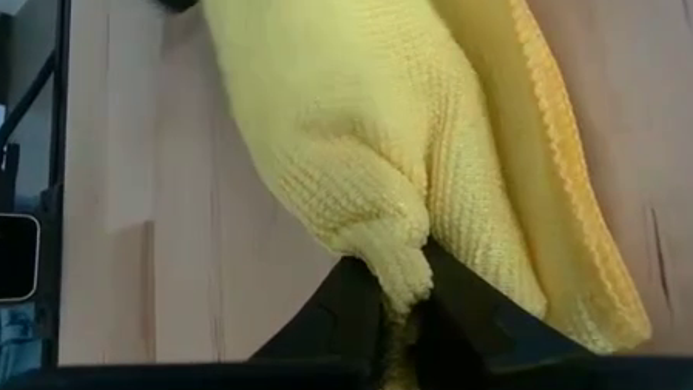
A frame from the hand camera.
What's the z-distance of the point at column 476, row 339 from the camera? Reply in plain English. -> Looks like 6.4 centimetres.
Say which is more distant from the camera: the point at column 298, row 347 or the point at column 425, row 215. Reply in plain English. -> It would be the point at column 425, row 215.
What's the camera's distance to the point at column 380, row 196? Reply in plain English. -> 10.2 centimetres, roughly.
